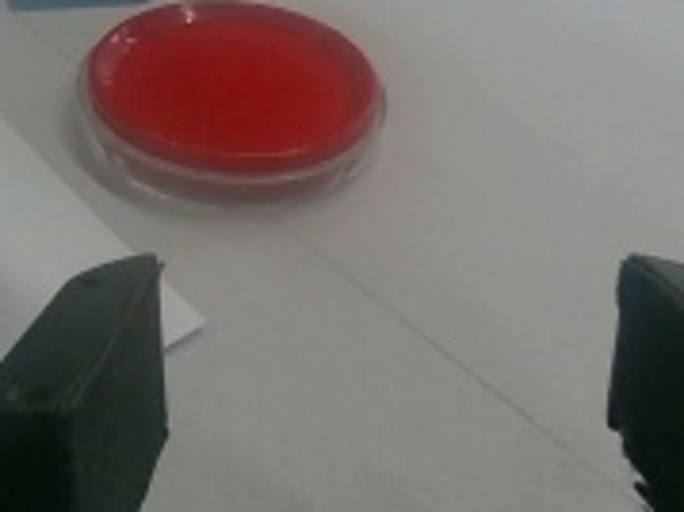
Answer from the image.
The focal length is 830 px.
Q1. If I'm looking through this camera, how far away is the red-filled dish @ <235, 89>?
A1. 8.5 in

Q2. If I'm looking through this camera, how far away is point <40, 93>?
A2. 8.8 in

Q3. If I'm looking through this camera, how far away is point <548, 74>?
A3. 10.5 in

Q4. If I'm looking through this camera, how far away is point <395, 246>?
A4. 7.9 in

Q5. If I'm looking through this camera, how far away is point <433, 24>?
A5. 11.1 in

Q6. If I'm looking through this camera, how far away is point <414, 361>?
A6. 6.9 in

